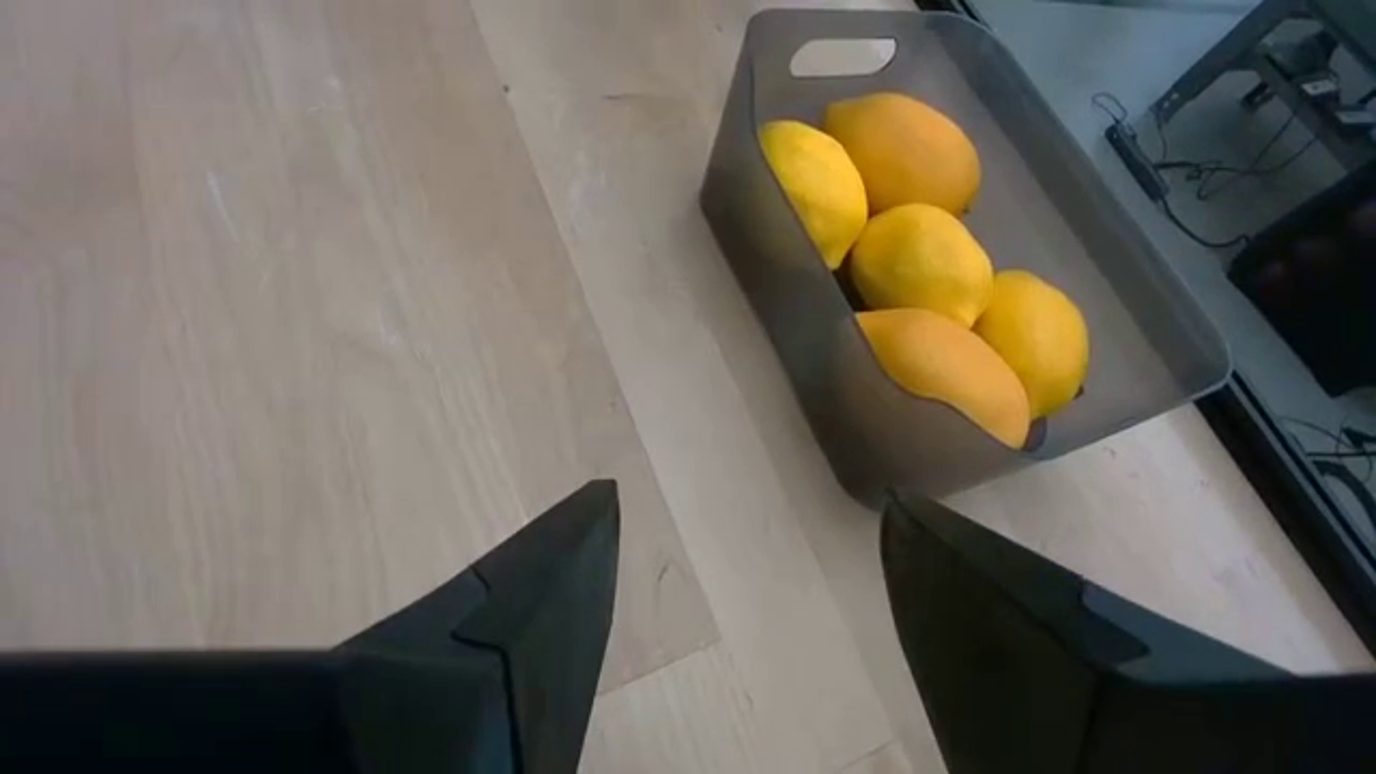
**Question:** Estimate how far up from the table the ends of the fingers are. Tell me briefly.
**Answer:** I'd estimate 133 mm.

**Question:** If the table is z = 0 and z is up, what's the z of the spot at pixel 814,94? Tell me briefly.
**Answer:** Its height is 49 mm.

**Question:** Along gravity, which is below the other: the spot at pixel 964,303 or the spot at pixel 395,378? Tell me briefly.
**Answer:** The spot at pixel 395,378 is lower.

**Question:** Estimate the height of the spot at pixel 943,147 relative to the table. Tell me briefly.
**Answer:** It's 59 mm up.

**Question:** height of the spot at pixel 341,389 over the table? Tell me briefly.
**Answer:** It's 0 mm up.

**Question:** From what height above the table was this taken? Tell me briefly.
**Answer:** The camera is at 229 mm.

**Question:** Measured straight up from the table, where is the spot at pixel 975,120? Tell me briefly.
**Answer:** Its height is 56 mm.

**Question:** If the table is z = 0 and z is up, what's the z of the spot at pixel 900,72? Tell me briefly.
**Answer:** It's 58 mm up.

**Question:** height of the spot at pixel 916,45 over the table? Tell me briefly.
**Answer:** It's 70 mm up.

